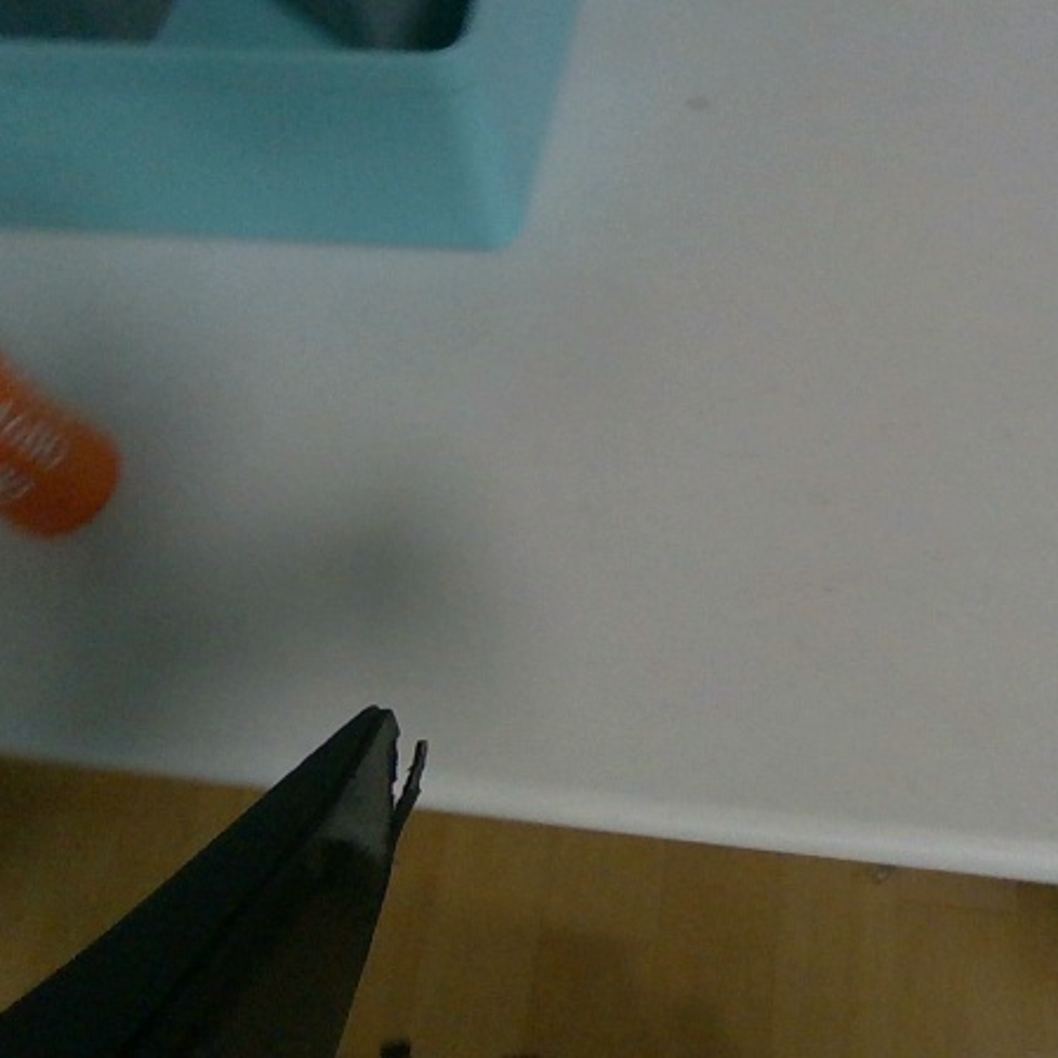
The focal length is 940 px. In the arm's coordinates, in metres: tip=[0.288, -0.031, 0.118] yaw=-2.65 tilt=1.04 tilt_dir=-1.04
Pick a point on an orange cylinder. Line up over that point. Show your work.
Orange cylinder: at (3, 458)
Spot straight below the gripper: (730, 994)
Offset right in the picture ~ -0.239 m
Offset up in the picture ~ 0.134 m
Picture right, in the arm's axes = (cos(yaw), sin(yaw)) = (cos(-2.65), sin(-2.65)) = (-0.882, -0.472)
Picture up, in the arm's axes = (-sin(yaw), cos(yaw)) = (0.472, -0.882)
Move = offset right * picture right + offset up * picture up = -0.239 * (-0.882, -0.472) + 0.134 * (0.472, -0.882) = (0.274, -0.005) m
New position = tip + move = (0.288, -0.031) + (0.274, -0.005) = (0.562, -0.036) m
Length of the move = sqrt(0.274**2 + (-0.005)**2) = 0.274 m
Lined up to begin with (within 0.02 m)? 0.274 >= 0.02, so no
